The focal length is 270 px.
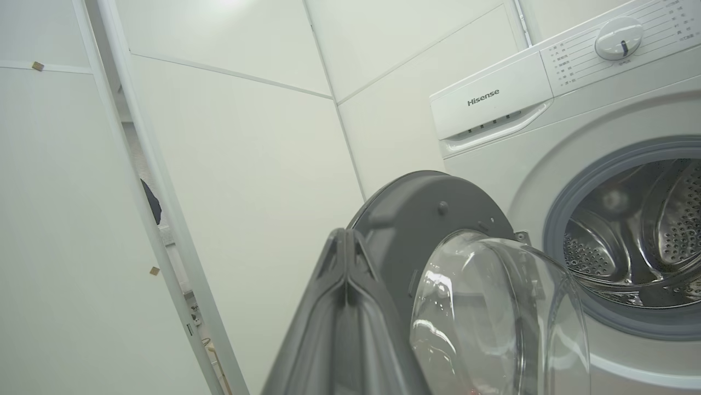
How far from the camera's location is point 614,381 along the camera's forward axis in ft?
1.248

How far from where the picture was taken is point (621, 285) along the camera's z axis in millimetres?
391

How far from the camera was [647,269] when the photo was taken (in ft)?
1.227
